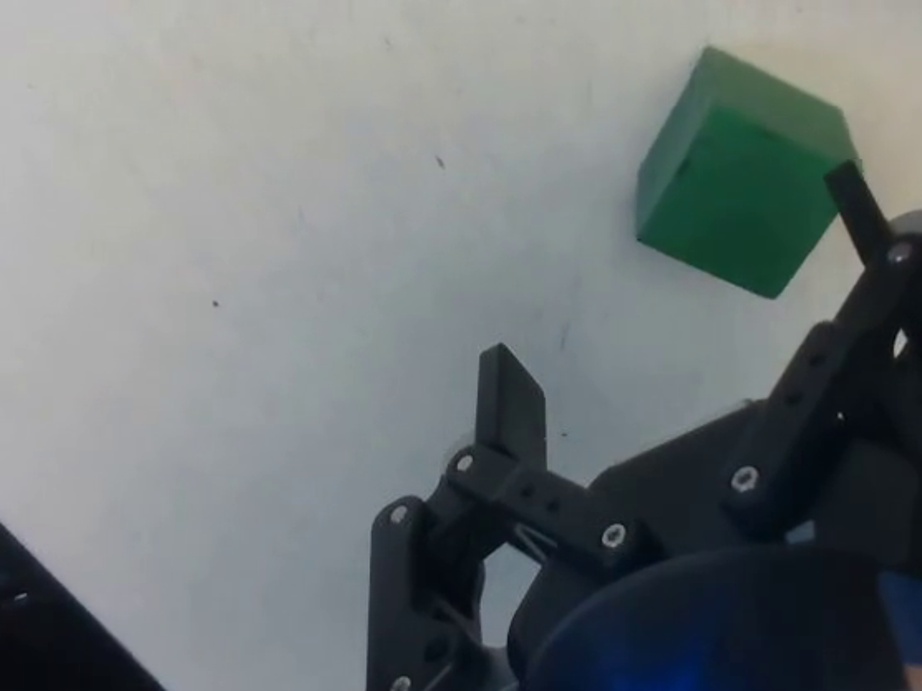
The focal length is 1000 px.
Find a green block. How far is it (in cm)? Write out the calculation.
Position in the image: (735, 202)
Endpoints: (700, 267), (788, 86)
Size in the image = √((788 - 700)² + (267 - 86)²) = 201 px
Physical size ≈ 6.2 cm
Distance = focal length · physical size / size in the image = 1000 · 6.2 / 201 = 30.8 cm
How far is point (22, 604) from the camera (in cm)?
145.4
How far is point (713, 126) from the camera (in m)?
0.283
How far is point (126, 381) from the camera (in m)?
0.430
